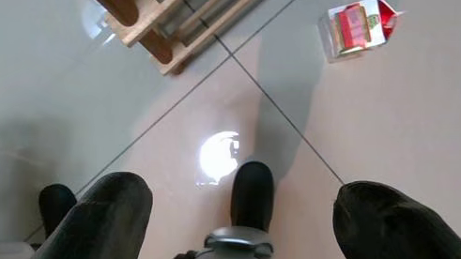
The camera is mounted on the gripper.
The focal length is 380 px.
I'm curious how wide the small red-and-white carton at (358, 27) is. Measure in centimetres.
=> From the image, the width of the small red-and-white carton at (358, 27) is estimated at 7.0 centimeters.
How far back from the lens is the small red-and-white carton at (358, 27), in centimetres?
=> Seen from the camera, the small red-and-white carton at (358, 27) lies at a depth of 54.2 centimeters.
